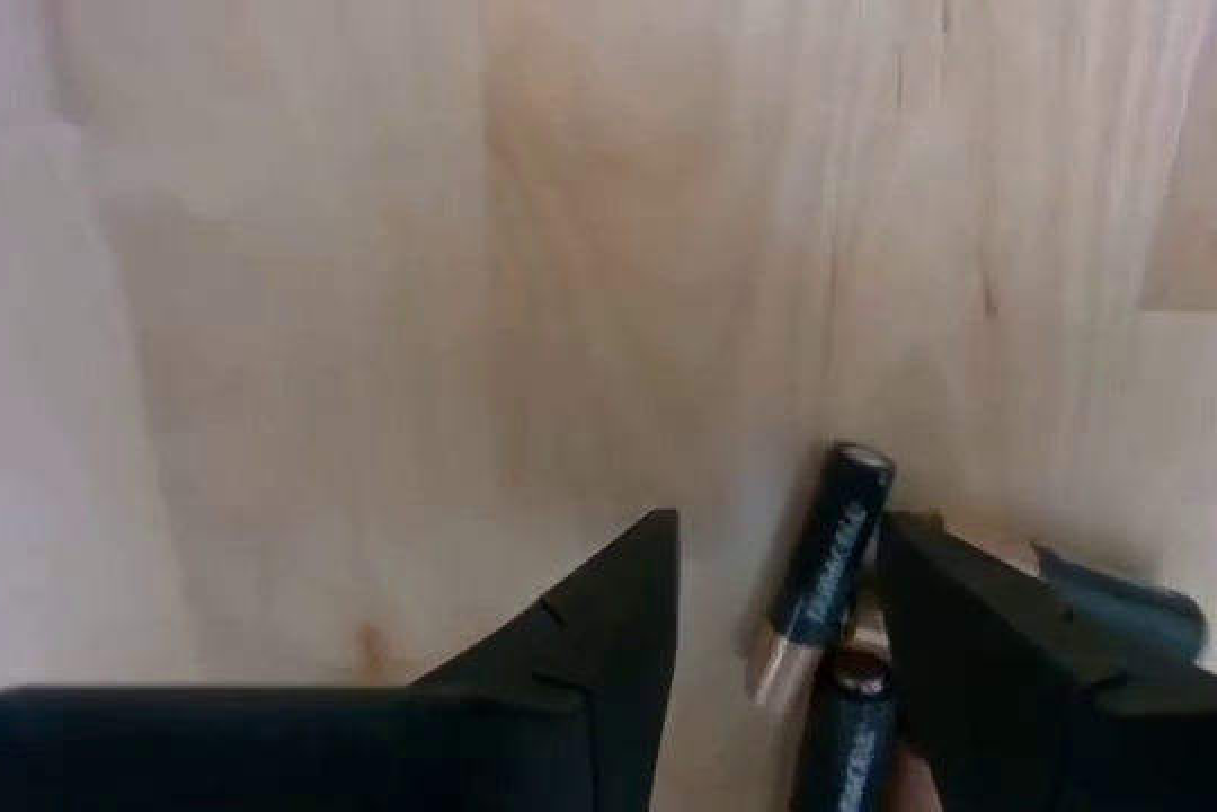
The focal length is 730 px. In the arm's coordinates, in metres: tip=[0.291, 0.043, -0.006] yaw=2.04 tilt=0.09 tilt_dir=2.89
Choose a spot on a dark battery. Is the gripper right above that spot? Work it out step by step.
Dark battery: pixel (819, 574)
Where the gripper would land: (788, 532)
Gap right in the picture ≈ 0.004 m
Gap up in the picture ≈ -0.005 m
Picture right, in the arm's axes = (cos(yaw), sin(yaw)) = (cos(2.04), sin(2.04)) = (-0.452, 0.892)
Picture up, in the arm's axes = (-sin(yaw), cos(yaw)) = (-0.892, -0.452)
Move = gap right · picture right + gap up · picture up = 0.004 · (-0.452, 0.892) + (-0.005) · (-0.892, -0.452) = (0.003, 0.006) m
New position = tip + move = (0.291, 0.043) + (0.003, 0.006) = (0.294, 0.049) m
Distance to move = √(0.003² + 0.006²) = 0.007 m
Lined up (within 0.02 m)? 0.007 < 0.02, so yes
